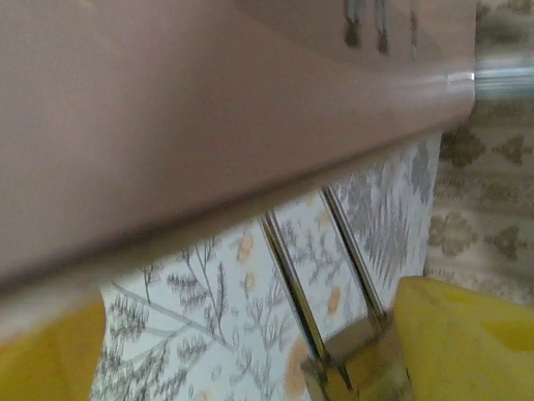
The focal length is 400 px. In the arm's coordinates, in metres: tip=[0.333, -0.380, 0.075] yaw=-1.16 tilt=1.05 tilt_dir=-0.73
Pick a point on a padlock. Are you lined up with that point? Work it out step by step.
Padlock: at (358, 364)
Going straight down, the gripper lands at: (97, 260)
Offset right in the image ~ 0.013 m
Offset up in the image ~ -0.015 m
Image right, in the arm's axes = (cos(yaw), sin(yaw)) = (cos(-1.16), sin(-1.16)) = (0.399, -0.917)
Image up, in the arm's axes = (-sin(yaw), cos(yaw)) = (0.917, 0.399)
Move = offset right * image right + offset up * image up = 0.013 * (0.399, -0.917) + (-0.015) * (0.917, 0.399) = (-0.009, -0.018) m
Target = tip + move = (0.333, -0.380) + (-0.009, -0.018) = (0.324, -0.398) m
Length of the move = sqrt((-0.009)**2 + (-0.018)**2) = 0.02012 m
Lined up (within 0.02 m)? 0.02012 >= 0.02, so no
